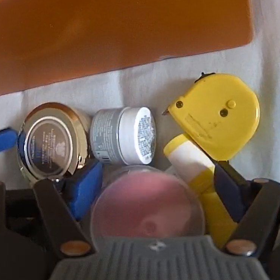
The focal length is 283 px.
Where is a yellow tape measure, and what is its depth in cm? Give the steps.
Position in the image: (216, 120)
Endpoints: (190, 140), (249, 87)
Apparent size = √((249 − 190)² + (140 − 87)²) = 79 px
Real size ≈ 4.9 cm
Distance from the camera = focal length × real size ÷ apparent size = 283 × 4.9 ÷ 79 = 17.6 cm
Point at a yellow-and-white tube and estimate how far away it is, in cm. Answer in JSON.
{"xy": [185, 158], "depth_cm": 17.1}
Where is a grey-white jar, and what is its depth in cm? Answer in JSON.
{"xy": [122, 135], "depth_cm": 17.1}
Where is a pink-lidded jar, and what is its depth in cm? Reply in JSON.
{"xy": [148, 202], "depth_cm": 11.6}
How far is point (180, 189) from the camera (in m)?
0.119
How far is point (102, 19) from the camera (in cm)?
15.4
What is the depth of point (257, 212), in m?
0.072
